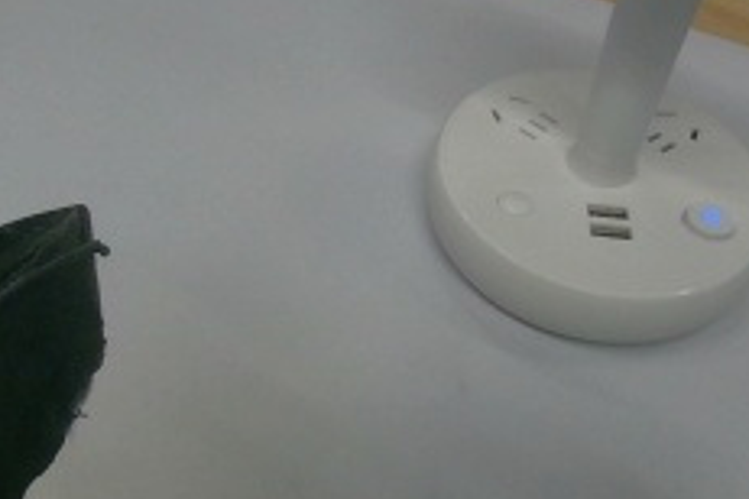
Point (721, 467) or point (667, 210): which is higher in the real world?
point (667, 210)
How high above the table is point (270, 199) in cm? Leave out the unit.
0.0
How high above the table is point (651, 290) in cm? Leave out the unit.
2.9
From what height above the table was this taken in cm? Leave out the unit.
19.9
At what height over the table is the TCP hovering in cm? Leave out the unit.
11.3
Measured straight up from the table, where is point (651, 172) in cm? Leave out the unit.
3.1
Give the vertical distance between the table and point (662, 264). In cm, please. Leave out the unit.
2.9
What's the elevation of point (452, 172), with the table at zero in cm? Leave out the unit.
2.9
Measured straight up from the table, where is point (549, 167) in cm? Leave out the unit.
3.0
